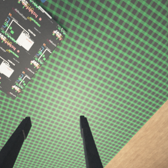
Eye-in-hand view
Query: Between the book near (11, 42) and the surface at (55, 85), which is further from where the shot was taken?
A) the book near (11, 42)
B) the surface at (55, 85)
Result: B) the surface at (55, 85)
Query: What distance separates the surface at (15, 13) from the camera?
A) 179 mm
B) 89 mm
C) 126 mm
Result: A) 179 mm
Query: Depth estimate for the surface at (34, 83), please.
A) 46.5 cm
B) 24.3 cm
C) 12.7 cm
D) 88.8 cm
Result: B) 24.3 cm
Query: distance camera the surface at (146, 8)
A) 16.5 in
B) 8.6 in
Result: B) 8.6 in
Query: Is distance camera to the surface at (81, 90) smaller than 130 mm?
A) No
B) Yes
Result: A) No
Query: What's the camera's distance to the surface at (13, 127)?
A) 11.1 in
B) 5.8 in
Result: A) 11.1 in
